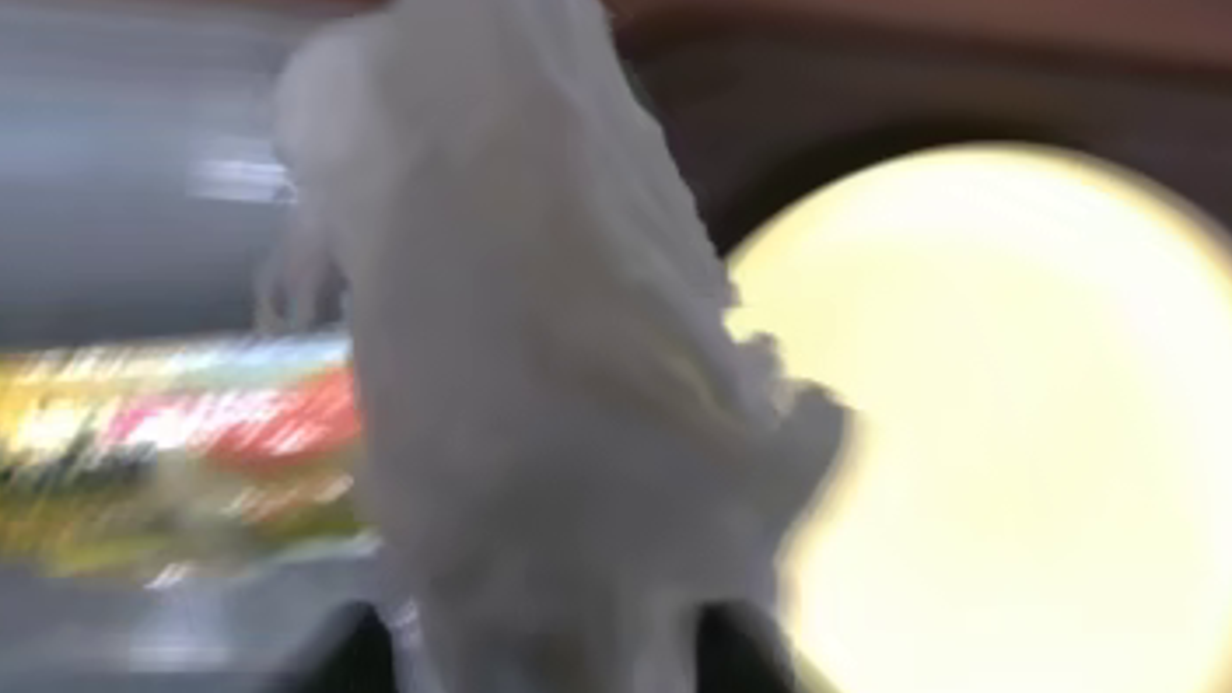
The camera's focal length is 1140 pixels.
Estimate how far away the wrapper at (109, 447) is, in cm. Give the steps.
Actual size ≈ 5.2 cm
Opposite edges: (105, 348), (116, 572)
Size in the image = √((116 − 105)² + (572 − 348)²) = 224 px
Depth = focal length × actual size ÷ size in the image = 1140 × 5.2 ÷ 224 = 26.5 cm
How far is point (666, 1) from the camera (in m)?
0.301
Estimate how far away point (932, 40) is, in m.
0.309
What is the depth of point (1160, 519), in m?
0.299
